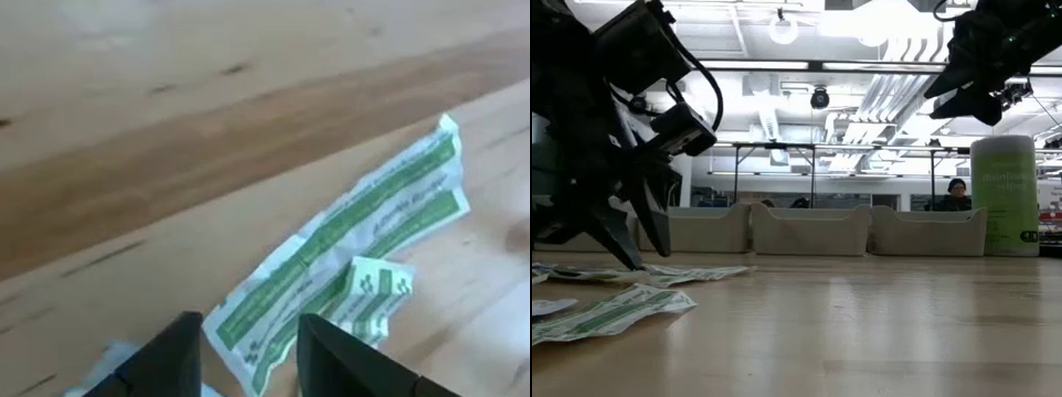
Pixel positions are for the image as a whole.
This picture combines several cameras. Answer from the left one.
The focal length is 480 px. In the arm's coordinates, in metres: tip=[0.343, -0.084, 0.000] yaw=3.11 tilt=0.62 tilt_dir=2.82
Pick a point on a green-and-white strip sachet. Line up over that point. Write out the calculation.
Green-and-white strip sachet: at (348, 251)
Where the gripper would land: (244, 336)
Error right in the picture ~ 0.034 m
Error up in the picture ~ 0.011 m
Picture right, in the arm's axes = (cos(yaw), sin(yaw)) = (cos(3.11), sin(3.11)) = (-1.000, 0.032)
Picture up, in the arm's axes = (-sin(yaw), cos(yaw)) = (-0.032, -1.000)
Move = error right * picture right + error up * picture up = 0.034 * (-1.000, 0.032) + 0.011 * (-0.032, -1.000) = (-0.034, -0.010) m
Goal = tip + move = (0.343, -0.084) + (-0.034, -0.010) = (0.309, -0.094) m
Length of the move = sqrt((-0.034)**2 + (-0.010)**2) = 0.035 m
Lined up already (within 0.02 m)? 0.035 >= 0.02, so no
